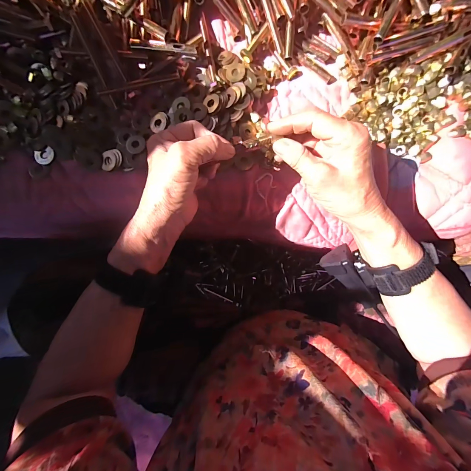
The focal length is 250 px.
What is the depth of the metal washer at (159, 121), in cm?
31.2
